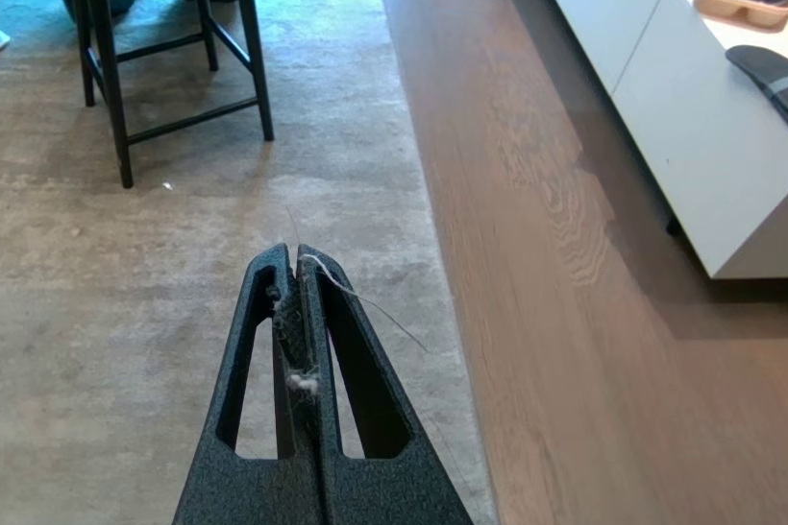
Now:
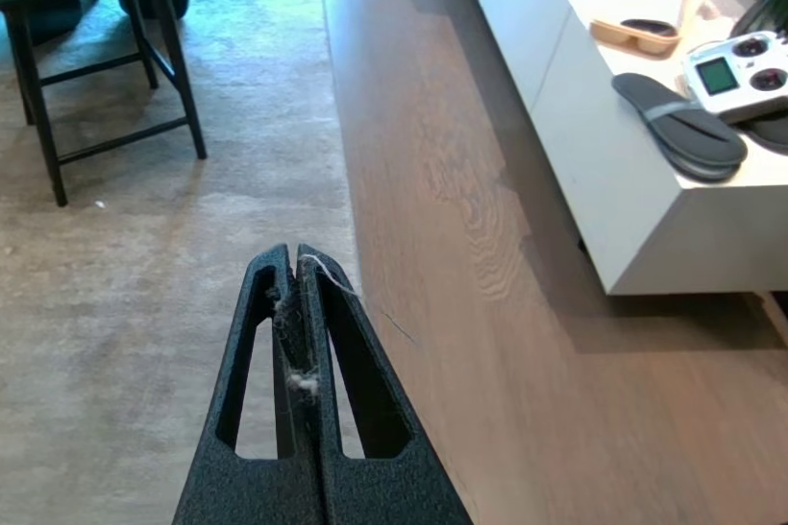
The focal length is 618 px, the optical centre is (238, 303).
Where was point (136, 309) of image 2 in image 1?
[213, 292]
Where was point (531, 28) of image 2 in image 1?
[613, 6]
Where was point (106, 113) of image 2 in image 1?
[166, 95]
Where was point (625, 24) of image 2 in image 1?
out of view
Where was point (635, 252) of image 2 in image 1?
[752, 232]
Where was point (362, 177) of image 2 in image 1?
[435, 160]
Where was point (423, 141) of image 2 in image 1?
[495, 124]
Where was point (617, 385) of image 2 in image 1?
[720, 372]
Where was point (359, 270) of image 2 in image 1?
[441, 254]
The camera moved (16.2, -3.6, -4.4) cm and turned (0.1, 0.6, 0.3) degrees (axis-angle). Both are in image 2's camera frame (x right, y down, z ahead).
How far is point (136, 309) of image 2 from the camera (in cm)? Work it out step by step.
In image 1: (213, 292)
Lens distortion: small
With the camera's turn undone = (213, 292) rotated by (-0.1, -0.6, -0.3) degrees = (206, 293)
Parallax in x = 206 - 136 = 70 px
Pixels from centre = 206 - 238 = -32 px
Depth = (focal length × move right - pixels from centre × move ahead) / parallax = (618 × 16.2 - (-32) × (-4.4)) / 70 = (10011.6 - 140.8) / 70 = 9870.8 / 70 = 141.0 cm
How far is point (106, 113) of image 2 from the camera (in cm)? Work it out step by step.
In image 1: (166, 95)
Lens distortion: small
With the camera's turn undone = (166, 95) rotated by (-0.1, -0.6, -0.3) degrees = (158, 96)
Parallax in x = 158 - 106 = 52 px
Pixels from centre = 158 - 238 = -80 px
Depth = (focal length × move right - pixels from centre × move ahead) / parallax = (618 × 16.2 - (-80) × (-4.4)) / 52 = (10011.6 - 352) / 52 = 9659.6 / 52 = 185.8 cm
